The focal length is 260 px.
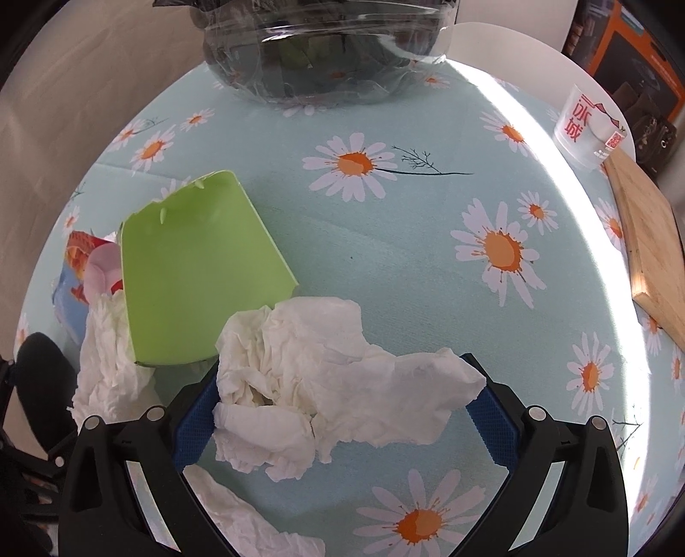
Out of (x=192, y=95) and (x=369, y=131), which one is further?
(x=192, y=95)

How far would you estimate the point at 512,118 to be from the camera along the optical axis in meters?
0.179

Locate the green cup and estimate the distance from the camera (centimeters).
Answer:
[193,274], 11.2 centimeters

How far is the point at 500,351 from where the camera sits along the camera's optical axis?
0.112 metres

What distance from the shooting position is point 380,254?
13.2 centimetres

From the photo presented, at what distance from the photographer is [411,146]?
0.160 m

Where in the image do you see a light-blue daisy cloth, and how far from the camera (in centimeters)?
(428, 257), 13.1 centimeters

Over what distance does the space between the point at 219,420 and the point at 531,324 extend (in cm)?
15.4

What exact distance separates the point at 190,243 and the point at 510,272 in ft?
0.561

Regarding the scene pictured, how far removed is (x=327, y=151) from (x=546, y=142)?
0.215 m

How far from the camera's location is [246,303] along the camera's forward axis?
111mm

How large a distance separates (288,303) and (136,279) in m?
0.075

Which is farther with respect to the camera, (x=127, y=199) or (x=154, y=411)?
(x=127, y=199)

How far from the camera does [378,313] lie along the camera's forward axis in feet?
0.400

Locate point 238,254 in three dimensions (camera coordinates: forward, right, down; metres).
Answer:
(0.116, -0.048, -0.014)

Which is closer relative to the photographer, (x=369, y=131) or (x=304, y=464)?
(x=304, y=464)

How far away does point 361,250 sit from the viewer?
0.134 m

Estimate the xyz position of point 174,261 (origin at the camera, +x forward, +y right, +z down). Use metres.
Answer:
(0.110, -0.082, -0.012)

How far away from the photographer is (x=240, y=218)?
11.5 centimetres

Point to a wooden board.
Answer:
(651, 249)

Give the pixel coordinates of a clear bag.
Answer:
(326, 56)
